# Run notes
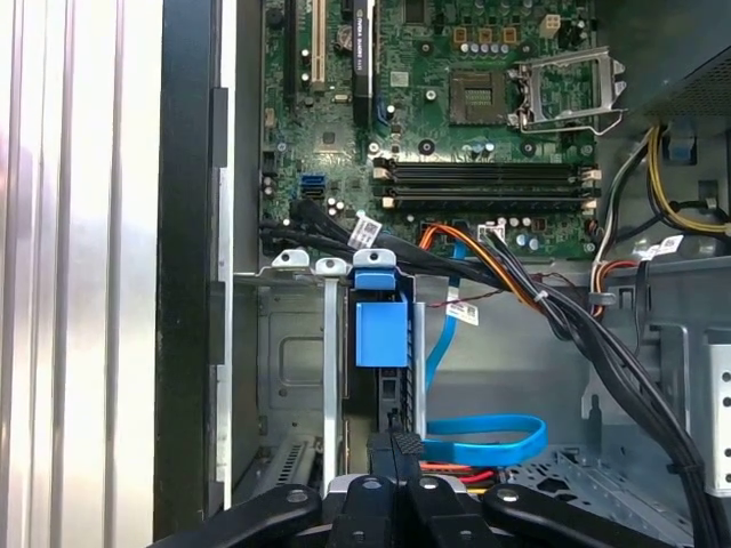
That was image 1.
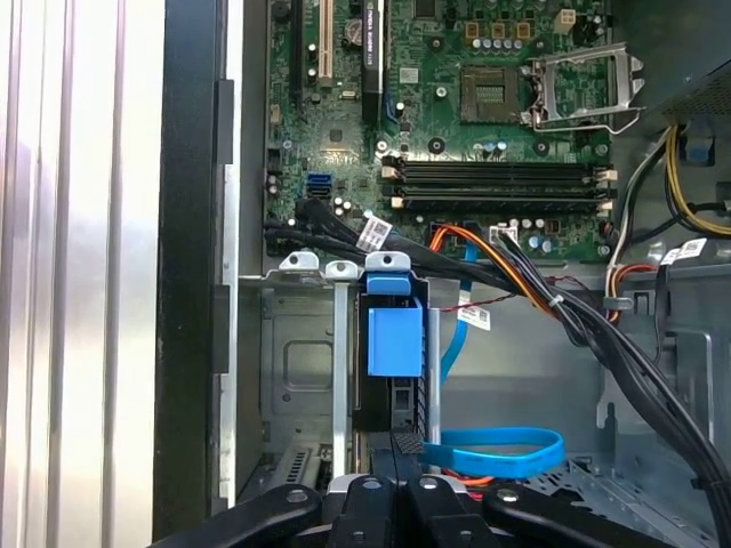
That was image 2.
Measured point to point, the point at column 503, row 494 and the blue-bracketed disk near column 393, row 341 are 7.9 cm apart.
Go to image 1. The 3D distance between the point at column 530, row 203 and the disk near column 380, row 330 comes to 17.9 cm.
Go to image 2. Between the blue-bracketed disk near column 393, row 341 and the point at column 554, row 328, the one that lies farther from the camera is the point at column 554, row 328.
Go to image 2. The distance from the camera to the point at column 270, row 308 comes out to 32.9 cm.
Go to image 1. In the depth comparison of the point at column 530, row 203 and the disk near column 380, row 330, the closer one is the disk near column 380, row 330.
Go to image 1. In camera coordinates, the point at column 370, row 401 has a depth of 18.8 cm.
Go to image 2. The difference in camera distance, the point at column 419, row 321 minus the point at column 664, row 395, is -4.8 cm.
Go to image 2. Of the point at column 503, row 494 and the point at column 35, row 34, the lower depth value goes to the point at column 503, row 494.
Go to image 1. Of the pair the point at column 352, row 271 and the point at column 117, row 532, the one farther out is the point at column 117, row 532.
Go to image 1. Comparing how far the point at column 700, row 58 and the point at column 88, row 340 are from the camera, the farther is the point at column 88, row 340.
